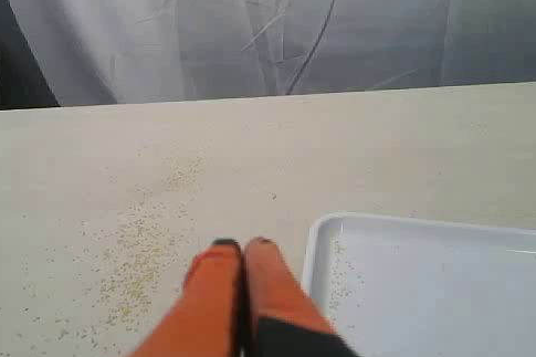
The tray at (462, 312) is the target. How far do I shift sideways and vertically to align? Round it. Right by 15 cm / down by 17 cm.
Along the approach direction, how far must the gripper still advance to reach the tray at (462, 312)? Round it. 20 cm.
